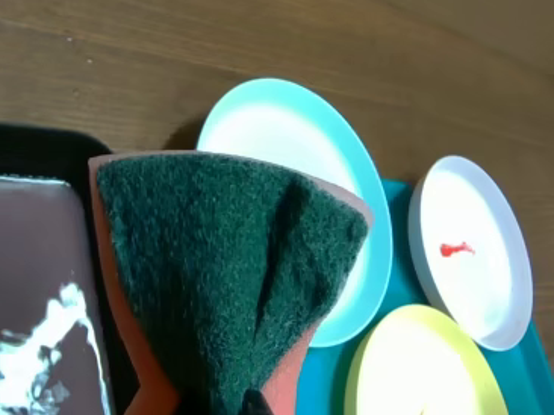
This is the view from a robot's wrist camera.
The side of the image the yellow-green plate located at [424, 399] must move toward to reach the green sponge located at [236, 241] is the left.
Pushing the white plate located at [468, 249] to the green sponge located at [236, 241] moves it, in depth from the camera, closer
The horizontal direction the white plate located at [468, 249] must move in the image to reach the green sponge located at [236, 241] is left.
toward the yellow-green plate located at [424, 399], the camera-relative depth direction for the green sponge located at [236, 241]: farther
